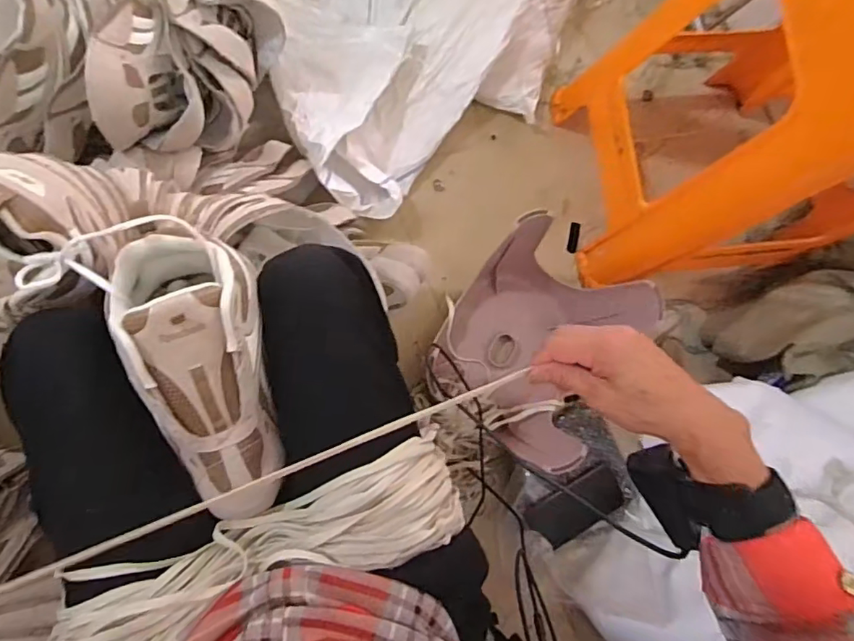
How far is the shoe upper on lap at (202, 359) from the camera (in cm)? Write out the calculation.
Edge pixels: (170, 234), (216, 517)
Physical span ≈ 24.7 cm
Apparent span = √((216 − 170)² + (517 − 234)²) = 287 px
Focal length ≈ 520 px
Depth = focal length × physical span ÷ apparent span = 520 × 24.7 ÷ 287 = 44.8 cm
